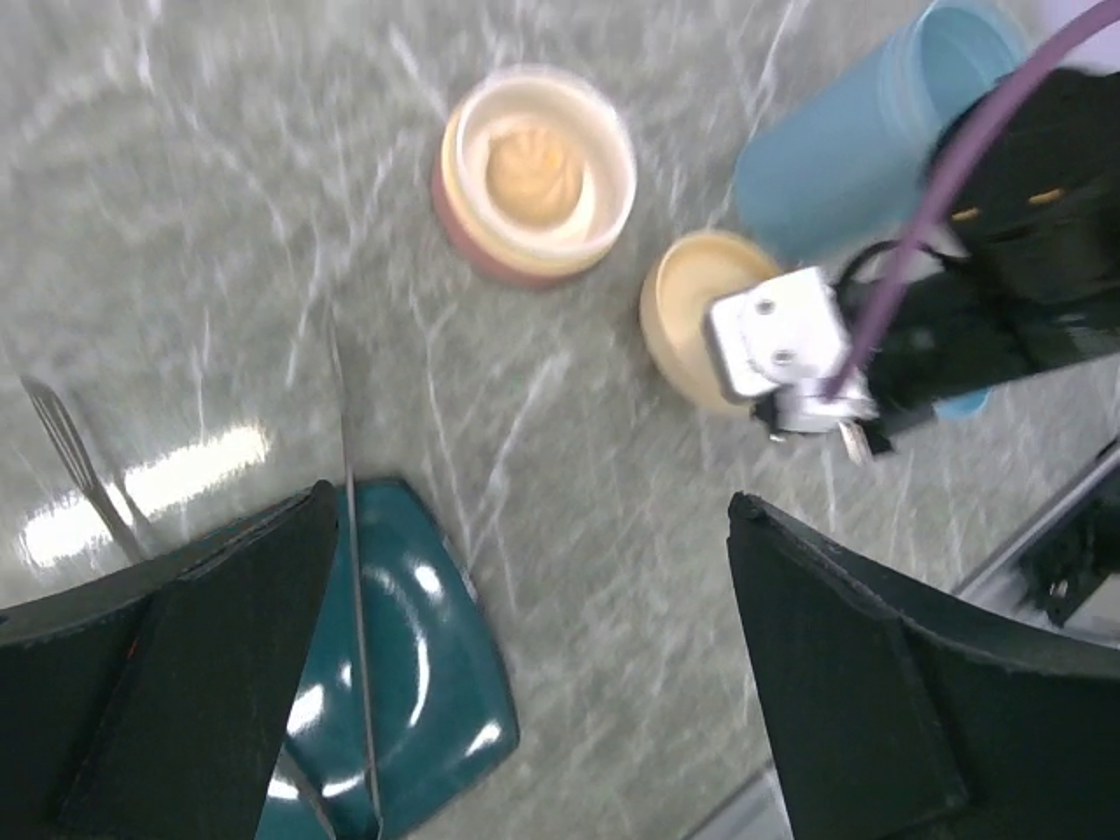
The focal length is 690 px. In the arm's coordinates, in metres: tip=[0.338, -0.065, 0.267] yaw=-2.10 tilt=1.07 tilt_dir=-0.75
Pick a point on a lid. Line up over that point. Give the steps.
Lid: pixel (685, 314)
Going straight down, the gripper lands at: (384, 516)
Offset right in the image ~ 0.171 m
Offset up in the image ~ 0.127 m
Image right, in the arm's axes = (cos(yaw), sin(yaw)) = (cos(-2.10), sin(-2.10)) = (-0.505, -0.863)
Image up, in the arm's axes = (-sin(yaw), cos(yaw)) = (0.863, -0.505)
Move = offset right * image right + offset up * image up = 0.171 * (-0.505, -0.863) + 0.127 * (0.863, -0.505) = (0.023, -0.212) m
Target = tip + move = (0.338, -0.065) + (0.023, -0.212) = (0.361, -0.277) m
Length of the move = sqrt(0.023**2 + (-0.212)**2) = 0.213 m
Lined up before moving (within 0.02 m)? 0.213 >= 0.02, so no
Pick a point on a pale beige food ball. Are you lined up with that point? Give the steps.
Pale beige food ball: pixel (532, 172)
Going straight down, the gripper lands at: (384, 516)
Offset right in the image ~ 0.068 m
Offset up in the image ~ 0.194 m
Image right, in the arm's axes = (cos(yaw), sin(yaw)) = (cos(-2.10), sin(-2.10)) = (-0.505, -0.863)
Image up, in the arm's axes = (-sin(yaw), cos(yaw)) = (0.863, -0.505)
Move = offset right * image right + offset up * image up = 0.068 * (-0.505, -0.863) + 0.194 * (0.863, -0.505) = (0.133, -0.157) m
Target = tip + move = (0.338, -0.065) + (0.133, -0.157) = (0.471, -0.222) m
Length of the move = sqrt(0.133**2 + (-0.157)**2) = 0.206 m
Lined up (within 0.02 m)? 0.206 >= 0.02, so no
